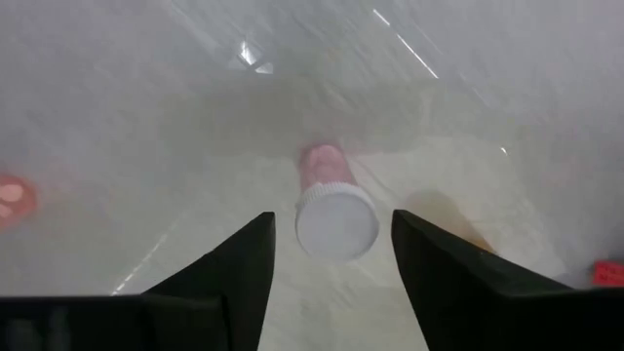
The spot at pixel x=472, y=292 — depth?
roughly 0.064 meters
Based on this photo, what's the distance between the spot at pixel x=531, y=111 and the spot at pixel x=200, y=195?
roughly 0.165 meters
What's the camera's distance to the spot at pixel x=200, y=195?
roughly 0.165 meters
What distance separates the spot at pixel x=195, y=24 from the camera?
roughly 0.138 meters
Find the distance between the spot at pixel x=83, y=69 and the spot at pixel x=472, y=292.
roughly 0.177 meters
